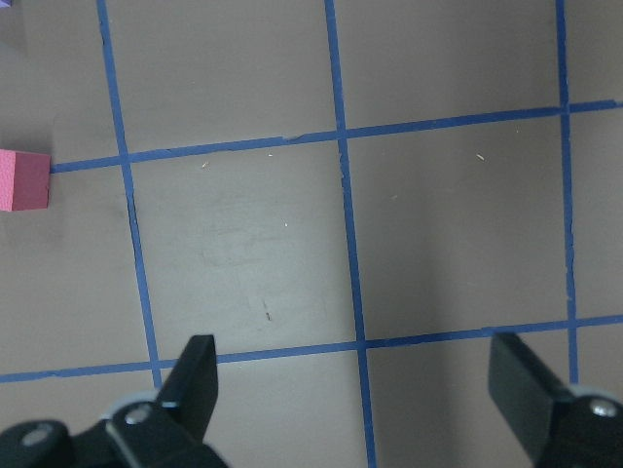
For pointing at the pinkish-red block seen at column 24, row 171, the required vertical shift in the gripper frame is up.
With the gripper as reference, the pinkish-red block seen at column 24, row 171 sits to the left.
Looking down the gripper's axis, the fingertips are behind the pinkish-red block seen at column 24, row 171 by 31.0 centimeters.
